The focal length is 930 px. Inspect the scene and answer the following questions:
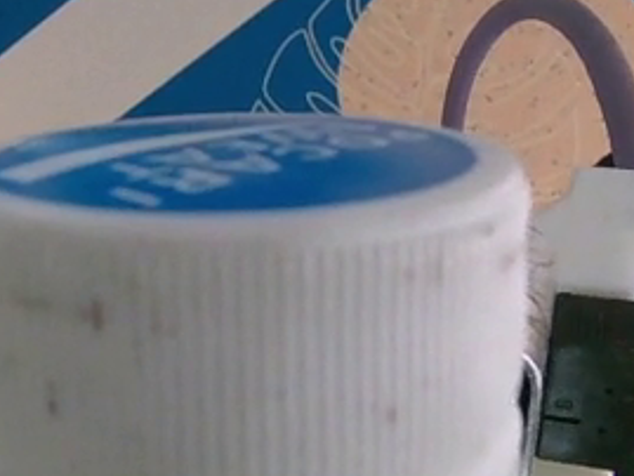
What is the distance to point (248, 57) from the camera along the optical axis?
78.2 centimetres

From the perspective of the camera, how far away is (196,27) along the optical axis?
789mm

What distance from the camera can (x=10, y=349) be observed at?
0.221 feet

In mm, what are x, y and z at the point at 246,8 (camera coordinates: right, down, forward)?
(-60, -189, 784)

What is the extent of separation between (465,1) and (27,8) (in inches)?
14.61

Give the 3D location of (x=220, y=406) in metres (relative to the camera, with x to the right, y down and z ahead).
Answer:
(-0.007, 0.012, 0.064)

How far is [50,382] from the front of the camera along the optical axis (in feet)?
0.217

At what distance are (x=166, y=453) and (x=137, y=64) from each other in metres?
0.760

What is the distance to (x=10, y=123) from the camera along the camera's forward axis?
801mm

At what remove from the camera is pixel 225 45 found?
0.785 metres

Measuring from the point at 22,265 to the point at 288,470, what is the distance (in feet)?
0.081

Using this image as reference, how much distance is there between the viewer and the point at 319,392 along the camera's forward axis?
0.065 metres

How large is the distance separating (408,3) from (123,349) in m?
0.733

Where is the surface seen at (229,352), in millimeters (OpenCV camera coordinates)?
(-6, 8, 64)

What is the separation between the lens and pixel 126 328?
6.4 centimetres

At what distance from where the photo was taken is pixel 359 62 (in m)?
0.768
